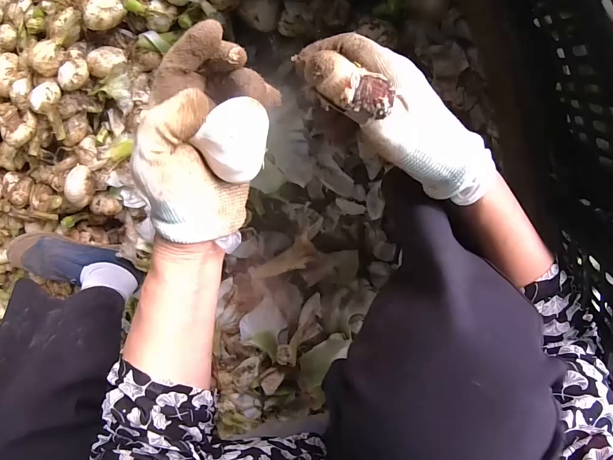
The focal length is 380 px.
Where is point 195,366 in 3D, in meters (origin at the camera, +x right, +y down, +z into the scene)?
(-0.085, 0.105, 0.267)

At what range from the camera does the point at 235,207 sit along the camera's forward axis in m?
0.248

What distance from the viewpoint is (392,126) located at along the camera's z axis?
0.677ft

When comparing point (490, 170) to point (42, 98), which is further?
point (42, 98)

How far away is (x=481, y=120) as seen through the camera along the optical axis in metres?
0.441

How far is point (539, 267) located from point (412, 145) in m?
0.138

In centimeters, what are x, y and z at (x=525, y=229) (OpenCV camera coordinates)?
(15.7, -0.2, 23.7)

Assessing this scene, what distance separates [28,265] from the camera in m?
0.476

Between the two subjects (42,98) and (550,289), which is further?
(42,98)

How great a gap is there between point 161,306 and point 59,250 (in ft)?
1.187

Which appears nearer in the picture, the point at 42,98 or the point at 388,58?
the point at 388,58

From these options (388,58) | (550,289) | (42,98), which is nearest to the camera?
(388,58)

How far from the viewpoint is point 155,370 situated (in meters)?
0.242

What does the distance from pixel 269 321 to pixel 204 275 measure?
273 mm

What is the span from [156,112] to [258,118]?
0.061m

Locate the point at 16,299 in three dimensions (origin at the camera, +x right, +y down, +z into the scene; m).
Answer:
(-0.357, 0.080, 0.357)

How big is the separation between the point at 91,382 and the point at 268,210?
1.059ft

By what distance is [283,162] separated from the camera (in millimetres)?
453

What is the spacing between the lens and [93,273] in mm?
487

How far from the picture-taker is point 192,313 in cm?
25.3

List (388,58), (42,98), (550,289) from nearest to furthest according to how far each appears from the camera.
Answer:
1. (388,58)
2. (550,289)
3. (42,98)

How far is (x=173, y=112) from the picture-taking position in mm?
195

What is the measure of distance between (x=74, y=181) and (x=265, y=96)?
0.378 meters
